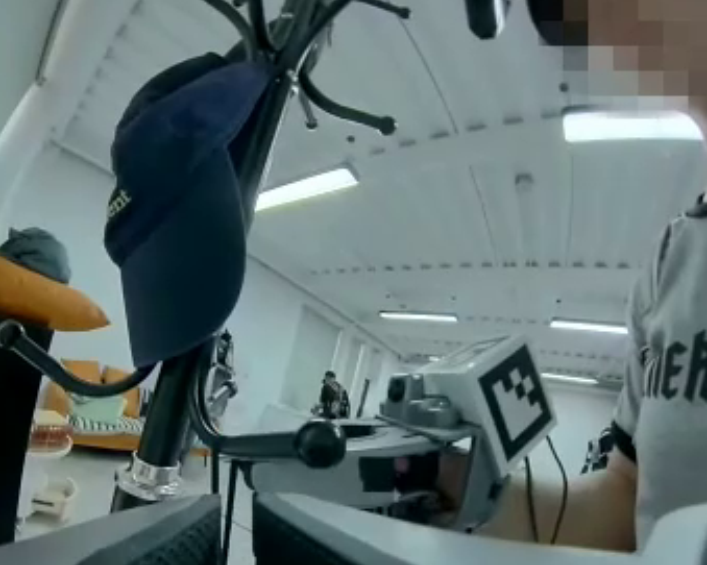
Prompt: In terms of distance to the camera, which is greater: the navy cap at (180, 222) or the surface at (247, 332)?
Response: The surface at (247, 332)

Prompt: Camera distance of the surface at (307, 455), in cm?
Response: Roughly 11.2 cm

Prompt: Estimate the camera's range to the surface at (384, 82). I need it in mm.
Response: Roughly 1912 mm

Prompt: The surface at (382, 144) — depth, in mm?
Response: Roughly 2407 mm

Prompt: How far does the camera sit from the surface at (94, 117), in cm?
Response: Roughly 204.9 cm

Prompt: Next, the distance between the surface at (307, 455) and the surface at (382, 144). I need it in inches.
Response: Roughly 100.4 in

